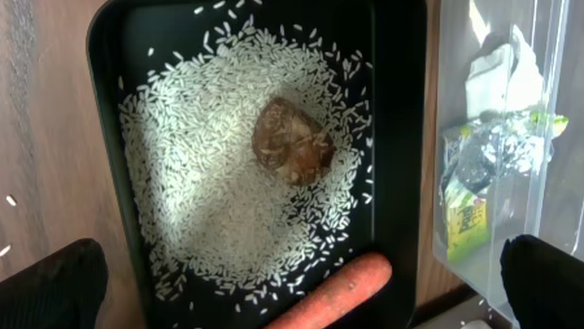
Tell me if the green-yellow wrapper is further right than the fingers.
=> Yes.
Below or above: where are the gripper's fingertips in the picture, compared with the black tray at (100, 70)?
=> Below.
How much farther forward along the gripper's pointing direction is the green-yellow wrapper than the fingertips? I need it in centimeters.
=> 21.7 cm.
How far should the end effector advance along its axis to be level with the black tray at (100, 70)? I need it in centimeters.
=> 12.2 cm.
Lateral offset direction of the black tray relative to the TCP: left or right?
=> Left.
